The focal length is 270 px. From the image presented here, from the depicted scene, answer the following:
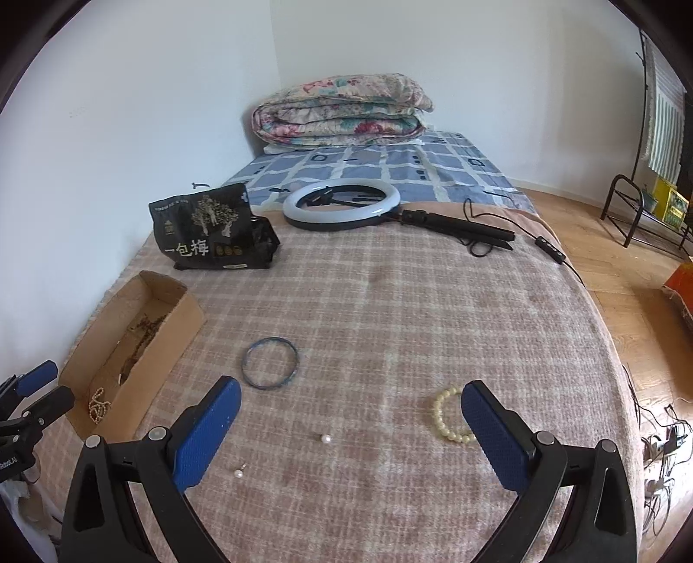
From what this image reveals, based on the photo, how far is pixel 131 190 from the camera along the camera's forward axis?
46.9 centimetres

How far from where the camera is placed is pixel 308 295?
362 millimetres

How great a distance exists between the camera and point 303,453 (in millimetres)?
219

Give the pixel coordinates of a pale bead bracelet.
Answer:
(451,416)

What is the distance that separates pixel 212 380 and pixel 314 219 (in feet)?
1.054

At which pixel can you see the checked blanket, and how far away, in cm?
(433, 303), 33.3 cm

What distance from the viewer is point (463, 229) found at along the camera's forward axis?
422 millimetres

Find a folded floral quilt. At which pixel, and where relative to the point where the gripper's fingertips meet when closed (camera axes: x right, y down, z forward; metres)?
(342,111), offset (-0.023, -0.799, 0.746)

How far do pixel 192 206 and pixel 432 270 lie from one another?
0.387 meters

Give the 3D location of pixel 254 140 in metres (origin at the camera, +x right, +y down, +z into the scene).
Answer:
(-0.433, -0.745, 1.020)

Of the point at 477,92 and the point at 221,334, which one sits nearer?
the point at 221,334

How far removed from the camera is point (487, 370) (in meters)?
0.256

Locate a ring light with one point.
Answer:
[342, 204]

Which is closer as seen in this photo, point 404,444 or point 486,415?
point 486,415

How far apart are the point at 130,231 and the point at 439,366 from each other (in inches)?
28.84

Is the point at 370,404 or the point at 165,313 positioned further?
the point at 165,313

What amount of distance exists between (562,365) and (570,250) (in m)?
1.052

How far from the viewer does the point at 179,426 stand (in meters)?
0.067

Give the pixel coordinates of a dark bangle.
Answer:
[271,364]

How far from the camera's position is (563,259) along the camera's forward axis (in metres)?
0.363

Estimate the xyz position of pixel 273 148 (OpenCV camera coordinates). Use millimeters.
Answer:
(-328, -667, 1001)

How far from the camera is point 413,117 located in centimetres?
85.6
